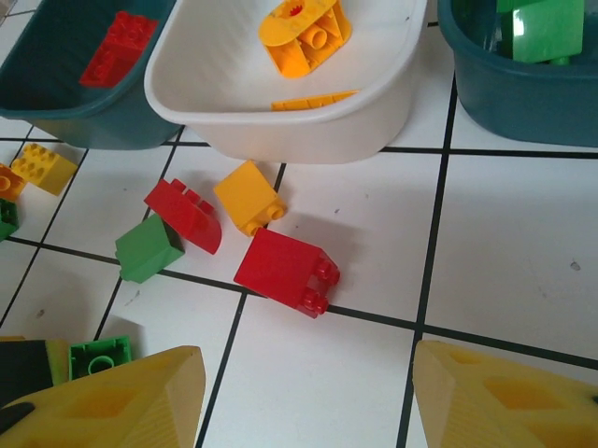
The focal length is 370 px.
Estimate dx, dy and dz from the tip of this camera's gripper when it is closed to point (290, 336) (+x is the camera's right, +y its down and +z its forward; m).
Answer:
(-0.007, 0.024, 0.106)

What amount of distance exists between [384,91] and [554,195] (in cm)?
10.0

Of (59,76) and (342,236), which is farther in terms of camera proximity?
(59,76)

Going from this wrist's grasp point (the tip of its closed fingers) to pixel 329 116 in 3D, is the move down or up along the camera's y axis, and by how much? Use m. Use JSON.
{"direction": "up", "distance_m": 0.085}

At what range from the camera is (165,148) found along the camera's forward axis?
0.292 metres

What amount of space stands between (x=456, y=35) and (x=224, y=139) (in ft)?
0.427

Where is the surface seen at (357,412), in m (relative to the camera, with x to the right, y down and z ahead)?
(0.028, 0.087, 0.174)

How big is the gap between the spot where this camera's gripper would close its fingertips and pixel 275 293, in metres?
0.087

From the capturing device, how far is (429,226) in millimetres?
196

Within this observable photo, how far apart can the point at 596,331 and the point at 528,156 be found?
0.090 metres

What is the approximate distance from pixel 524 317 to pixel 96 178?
31.7cm

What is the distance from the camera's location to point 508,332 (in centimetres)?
16.5

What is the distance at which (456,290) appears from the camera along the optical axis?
0.589ft

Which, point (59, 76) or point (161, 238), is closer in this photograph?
point (161, 238)

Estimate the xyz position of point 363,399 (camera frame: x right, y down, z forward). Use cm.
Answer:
(3.1, 8.2, 17.5)

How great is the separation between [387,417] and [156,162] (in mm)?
239

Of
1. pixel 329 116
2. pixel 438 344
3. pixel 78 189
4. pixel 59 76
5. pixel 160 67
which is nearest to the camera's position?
pixel 438 344

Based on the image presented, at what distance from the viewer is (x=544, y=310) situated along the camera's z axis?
0.537 ft

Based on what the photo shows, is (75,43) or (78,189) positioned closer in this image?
(78,189)

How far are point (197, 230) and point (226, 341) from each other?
0.219 feet

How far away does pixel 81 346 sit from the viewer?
0.216 m

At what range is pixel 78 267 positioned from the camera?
0.275m

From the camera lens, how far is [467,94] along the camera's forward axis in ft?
0.606

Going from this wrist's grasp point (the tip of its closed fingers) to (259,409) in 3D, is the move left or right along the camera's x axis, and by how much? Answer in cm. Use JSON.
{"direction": "left", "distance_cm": 2.2}

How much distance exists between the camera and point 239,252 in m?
0.231

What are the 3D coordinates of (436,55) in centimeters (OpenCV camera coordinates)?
(8.9, -11.1, 23.6)

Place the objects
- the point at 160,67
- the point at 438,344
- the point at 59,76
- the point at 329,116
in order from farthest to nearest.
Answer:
the point at 59,76, the point at 160,67, the point at 329,116, the point at 438,344
